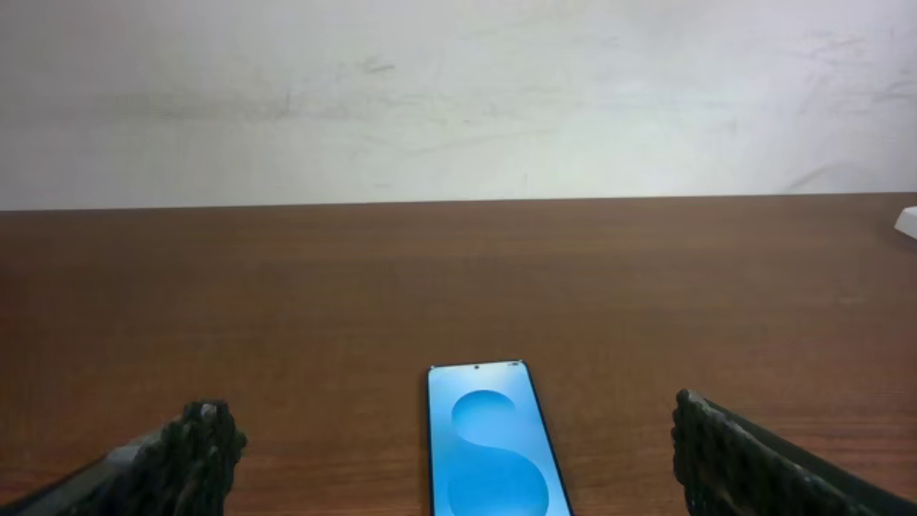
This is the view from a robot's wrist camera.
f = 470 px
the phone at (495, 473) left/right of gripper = right
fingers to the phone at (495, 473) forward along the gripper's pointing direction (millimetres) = 116
